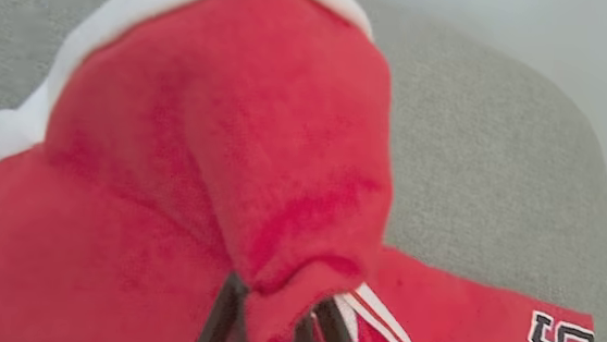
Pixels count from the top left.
The distance from the camera to the spot at (515, 309) is twenty-eight centimetres.
In the comparison between the spot at (500, 26) and the spot at (475, 105), the closer to the camera is the spot at (475, 105).
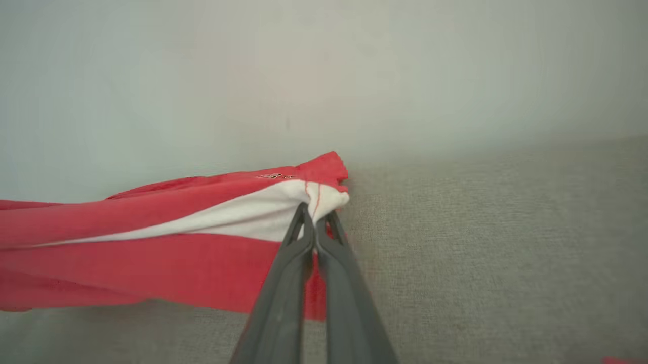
The distance from the camera to the spot at (521, 81) is thirty-two centimetres.
In the comparison between the spot at (397, 201) and the pale wall located at (324, 76), the closer to the camera is the spot at (397, 201).
